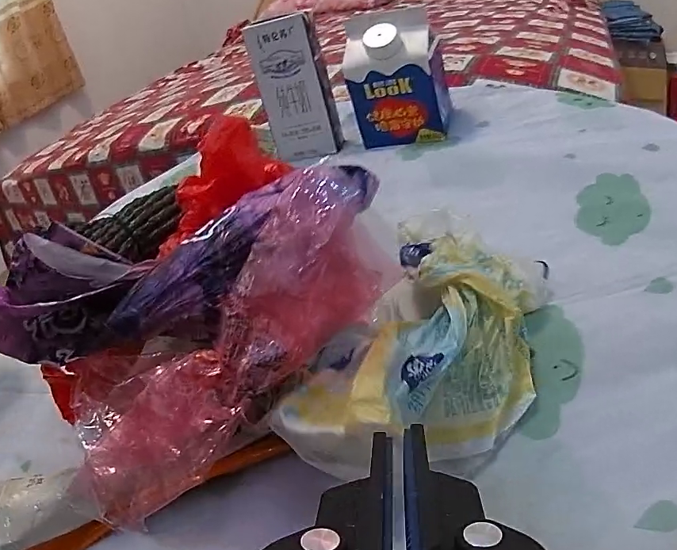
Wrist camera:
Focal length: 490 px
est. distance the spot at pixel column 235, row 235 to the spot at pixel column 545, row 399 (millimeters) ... 120
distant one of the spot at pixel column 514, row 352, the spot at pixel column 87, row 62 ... spot at pixel column 87, row 62
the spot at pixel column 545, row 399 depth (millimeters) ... 157
